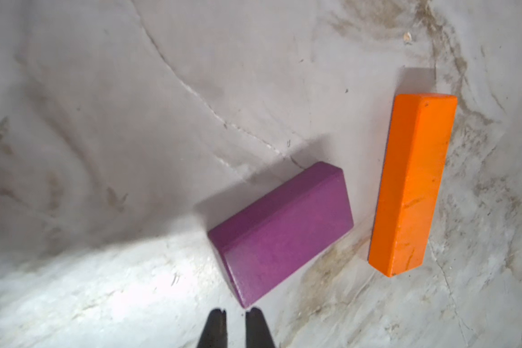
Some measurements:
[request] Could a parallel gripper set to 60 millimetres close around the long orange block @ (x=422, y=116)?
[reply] yep
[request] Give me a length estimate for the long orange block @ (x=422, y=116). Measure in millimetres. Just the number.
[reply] 88
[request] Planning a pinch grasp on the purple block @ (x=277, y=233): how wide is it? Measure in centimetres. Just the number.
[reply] 3.1
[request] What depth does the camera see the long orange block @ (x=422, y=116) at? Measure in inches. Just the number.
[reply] 5.5
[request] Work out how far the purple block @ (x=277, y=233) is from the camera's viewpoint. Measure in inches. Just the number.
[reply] 4.6
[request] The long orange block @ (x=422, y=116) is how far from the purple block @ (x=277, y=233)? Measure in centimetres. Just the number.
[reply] 8.5
